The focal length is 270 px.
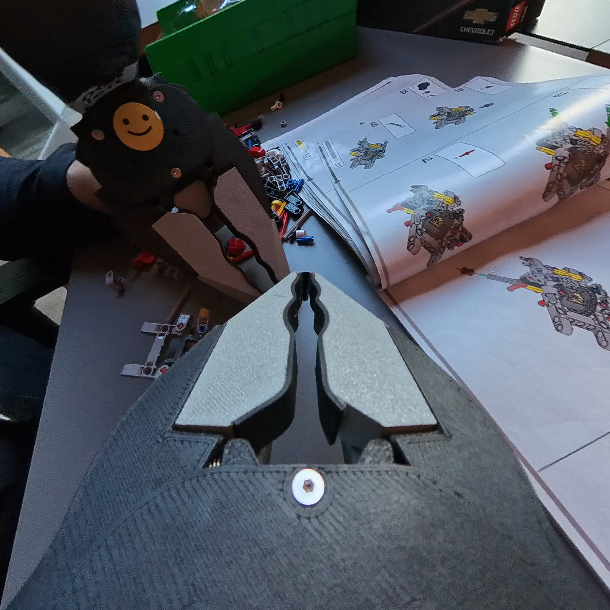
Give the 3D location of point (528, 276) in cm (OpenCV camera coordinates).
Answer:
(13.9, -1.7, 16.6)

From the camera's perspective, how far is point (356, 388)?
74 millimetres

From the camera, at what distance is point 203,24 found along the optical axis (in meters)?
0.323

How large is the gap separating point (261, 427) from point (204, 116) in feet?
0.592

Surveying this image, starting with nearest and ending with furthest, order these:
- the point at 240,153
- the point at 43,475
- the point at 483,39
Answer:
the point at 240,153, the point at 43,475, the point at 483,39

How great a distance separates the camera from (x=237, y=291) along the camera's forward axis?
0.613 feet

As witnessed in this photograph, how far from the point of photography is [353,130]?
0.990ft

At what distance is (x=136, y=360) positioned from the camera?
22.5cm

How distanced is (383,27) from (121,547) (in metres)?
0.620

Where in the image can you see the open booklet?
(508, 380)

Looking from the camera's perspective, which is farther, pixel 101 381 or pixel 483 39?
pixel 483 39

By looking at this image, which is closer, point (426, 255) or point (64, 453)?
point (426, 255)

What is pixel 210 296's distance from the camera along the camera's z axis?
9.39 inches

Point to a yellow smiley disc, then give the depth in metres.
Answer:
[138, 126], 0.155 metres

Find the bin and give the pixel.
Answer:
[257,45]

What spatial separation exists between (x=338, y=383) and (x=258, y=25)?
46.1cm

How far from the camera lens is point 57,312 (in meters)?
1.218

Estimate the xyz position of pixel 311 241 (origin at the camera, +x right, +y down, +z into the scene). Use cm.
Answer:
(0.6, -5.6, 23.5)

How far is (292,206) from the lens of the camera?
25.7 cm

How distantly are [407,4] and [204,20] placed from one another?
0.276 metres
